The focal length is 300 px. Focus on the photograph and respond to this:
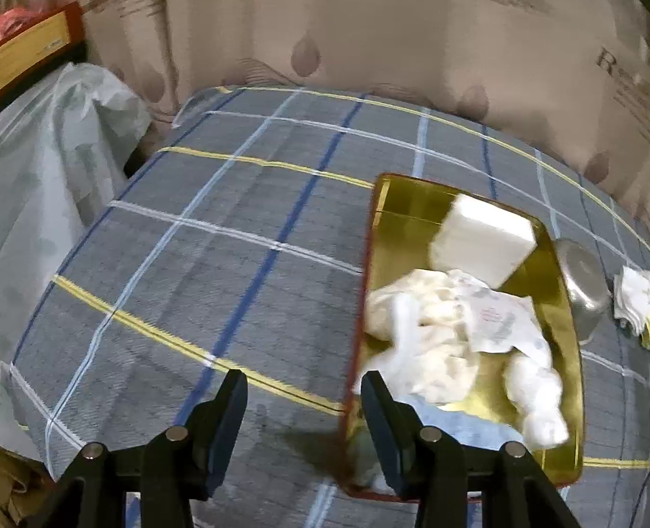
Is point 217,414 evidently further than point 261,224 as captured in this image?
No

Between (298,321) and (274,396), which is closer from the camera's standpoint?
(274,396)

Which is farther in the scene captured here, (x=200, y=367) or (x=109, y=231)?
(x=109, y=231)

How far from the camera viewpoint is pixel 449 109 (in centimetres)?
41.3

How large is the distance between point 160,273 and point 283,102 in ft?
1.110

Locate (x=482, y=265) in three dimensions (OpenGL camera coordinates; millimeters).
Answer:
(130, 1, -220)

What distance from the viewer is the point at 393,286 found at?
202 millimetres

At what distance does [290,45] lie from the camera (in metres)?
0.409

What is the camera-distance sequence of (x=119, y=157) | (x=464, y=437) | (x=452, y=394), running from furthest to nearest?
(x=119, y=157) → (x=452, y=394) → (x=464, y=437)

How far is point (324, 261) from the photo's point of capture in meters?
0.243

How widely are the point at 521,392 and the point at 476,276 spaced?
0.104m

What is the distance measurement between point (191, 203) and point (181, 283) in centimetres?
9.8

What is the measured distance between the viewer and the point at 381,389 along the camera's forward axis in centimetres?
9.9

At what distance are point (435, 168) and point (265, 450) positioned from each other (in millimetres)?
342

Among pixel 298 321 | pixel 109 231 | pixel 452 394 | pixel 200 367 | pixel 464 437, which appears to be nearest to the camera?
pixel 464 437

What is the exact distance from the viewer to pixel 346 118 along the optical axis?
38.9 cm

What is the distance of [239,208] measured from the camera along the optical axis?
27.3 cm

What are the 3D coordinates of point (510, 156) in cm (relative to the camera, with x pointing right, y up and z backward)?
(29.5, 17.8, -38.2)

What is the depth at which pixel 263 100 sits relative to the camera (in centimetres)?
42.3

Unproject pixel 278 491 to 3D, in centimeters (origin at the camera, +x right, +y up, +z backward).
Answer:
(-2.6, -13.7, -13.9)

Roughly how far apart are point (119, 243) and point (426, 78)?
1.574 ft

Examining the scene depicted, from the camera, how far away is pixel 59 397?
14.6cm

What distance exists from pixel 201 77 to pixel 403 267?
0.482m
